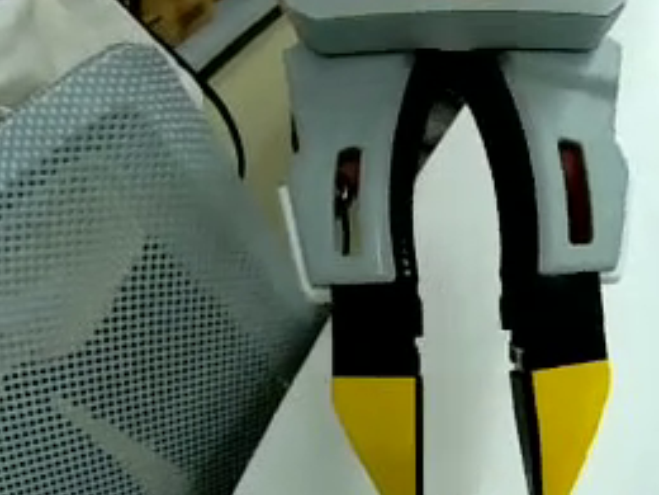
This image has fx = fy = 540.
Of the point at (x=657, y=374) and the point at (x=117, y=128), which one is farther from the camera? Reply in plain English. For the point at (x=117, y=128) versus the point at (x=657, y=374), the deeper object is the point at (x=657, y=374).
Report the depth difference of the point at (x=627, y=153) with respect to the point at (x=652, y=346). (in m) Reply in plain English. The distance from the camera to the point at (x=627, y=153) exceeds that to the point at (x=652, y=346) by 0.077 m.
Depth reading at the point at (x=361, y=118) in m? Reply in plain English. Measured from the camera, the point at (x=361, y=118) is 0.127 m away.
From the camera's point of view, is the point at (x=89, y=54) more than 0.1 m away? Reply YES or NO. YES
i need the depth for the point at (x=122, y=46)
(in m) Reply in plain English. From the viewpoint of this photo, the point at (x=122, y=46) is 0.181 m away.
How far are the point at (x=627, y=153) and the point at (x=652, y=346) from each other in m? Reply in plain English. The segment joining the point at (x=627, y=153) and the point at (x=652, y=346) has a length of 0.139 m.
